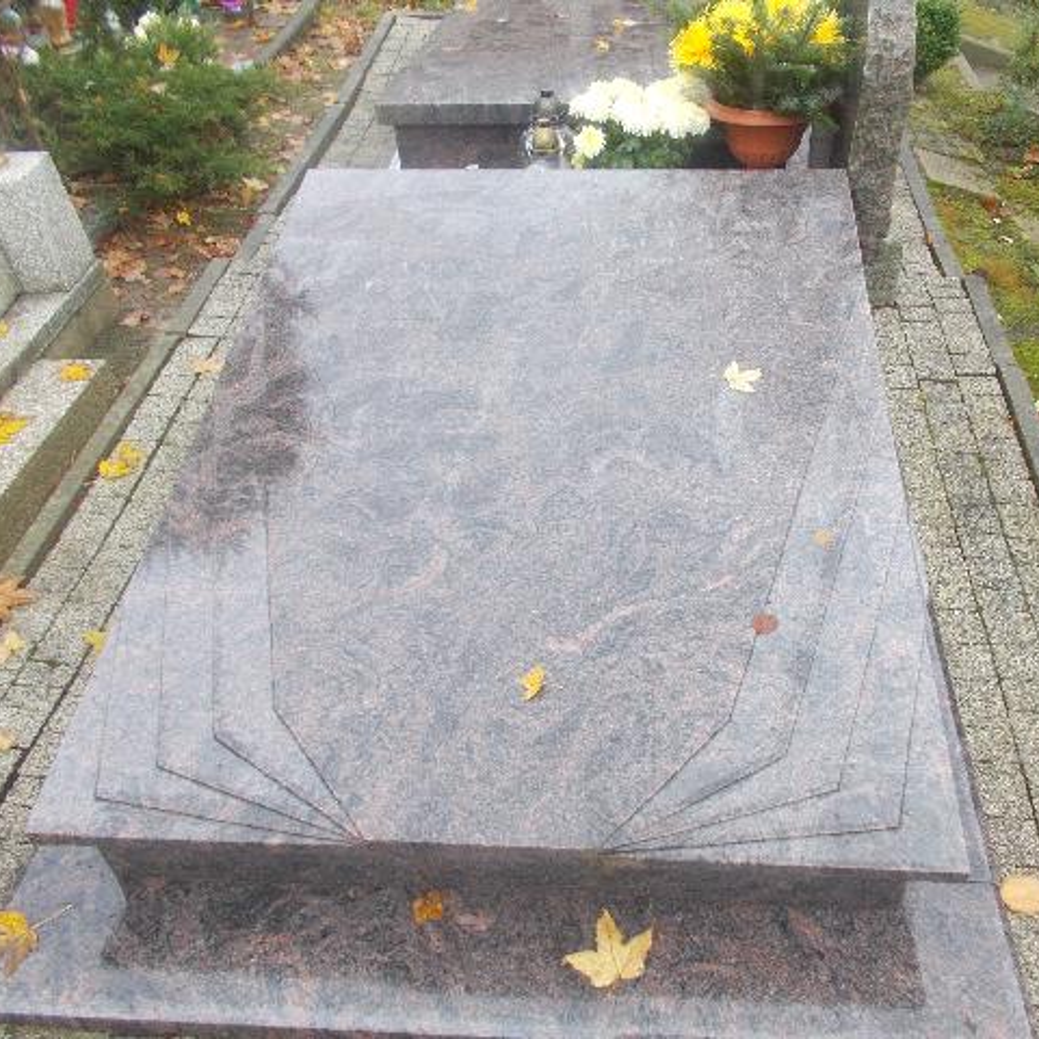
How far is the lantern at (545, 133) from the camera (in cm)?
254.8
